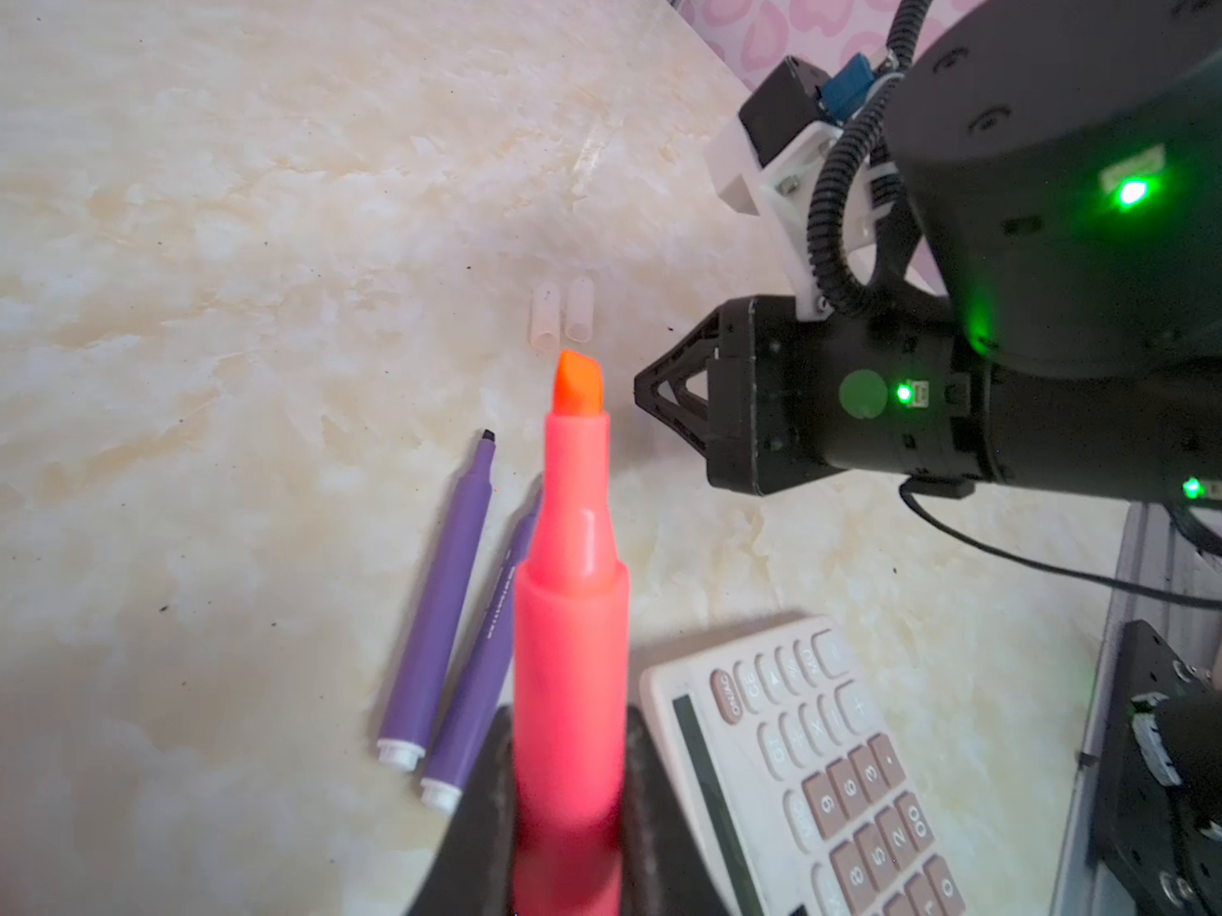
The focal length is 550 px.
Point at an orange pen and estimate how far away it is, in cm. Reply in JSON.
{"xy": [571, 582], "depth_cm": 6.5}
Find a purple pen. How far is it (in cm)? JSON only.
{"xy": [417, 685], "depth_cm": 18.0}
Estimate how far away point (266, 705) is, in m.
0.17
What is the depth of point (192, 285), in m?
0.23
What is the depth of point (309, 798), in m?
0.16
